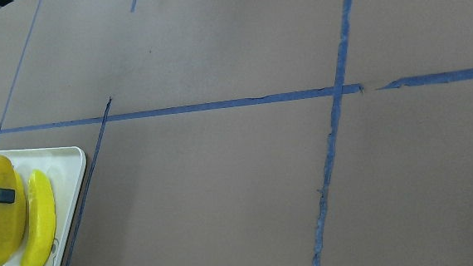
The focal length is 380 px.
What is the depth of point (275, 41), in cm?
47.2
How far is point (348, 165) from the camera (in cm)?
37.5
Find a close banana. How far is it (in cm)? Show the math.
Pixel: (41, 208)
Opposite edges: (29, 225), (55, 230)
Size in the image = √((55 - 29)² + (230 - 225)²) = 26 px
Actual size ≈ 4.2 cm
Distance from the camera = focal length · actual size / size in the image = 380 · 4.2 / 26 = 61.4 cm
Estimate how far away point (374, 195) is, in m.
0.353
